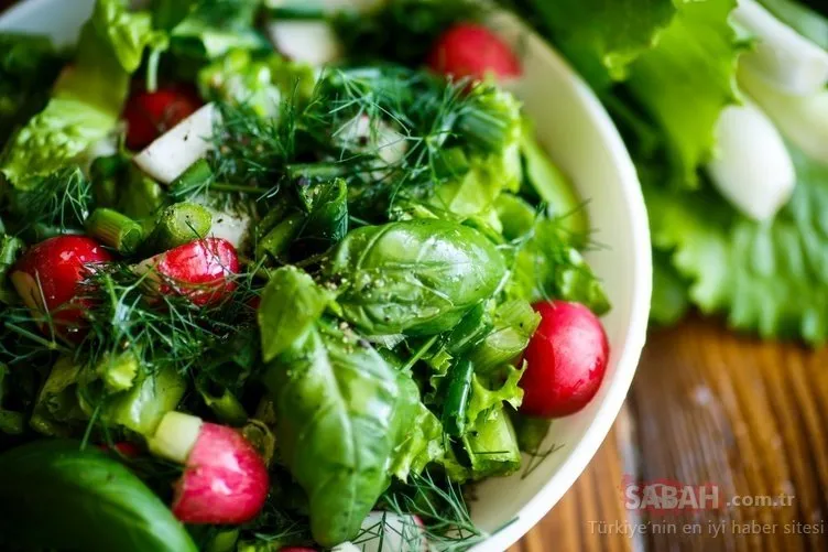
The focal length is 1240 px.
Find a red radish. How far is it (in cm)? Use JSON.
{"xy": [211, 471], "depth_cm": 29.4}
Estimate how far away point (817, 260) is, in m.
0.442
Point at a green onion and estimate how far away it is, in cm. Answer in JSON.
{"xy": [457, 398], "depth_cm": 32.5}
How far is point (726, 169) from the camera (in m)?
0.429
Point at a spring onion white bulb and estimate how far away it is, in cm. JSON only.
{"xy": [751, 162], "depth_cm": 42.3}
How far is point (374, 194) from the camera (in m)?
0.352
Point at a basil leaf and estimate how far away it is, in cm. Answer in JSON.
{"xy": [340, 425], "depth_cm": 29.0}
